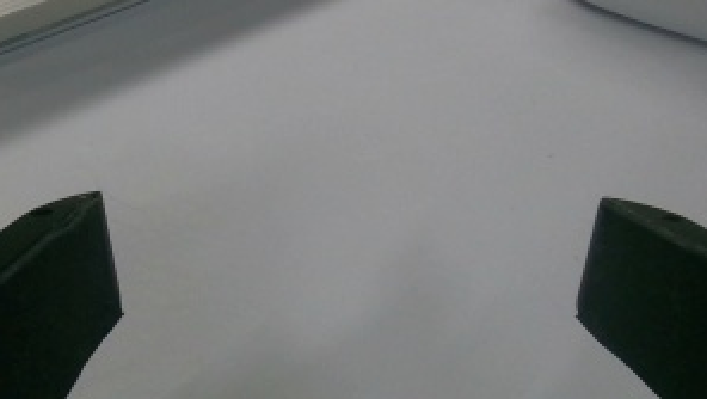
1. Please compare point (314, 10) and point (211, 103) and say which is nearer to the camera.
point (211, 103)
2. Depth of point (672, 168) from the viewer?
approximately 21.1cm
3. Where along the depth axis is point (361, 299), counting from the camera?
approximately 15.3cm
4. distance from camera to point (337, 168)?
approximately 18.2cm
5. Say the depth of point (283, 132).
approximately 18.8cm
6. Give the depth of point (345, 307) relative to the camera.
approximately 15.0cm
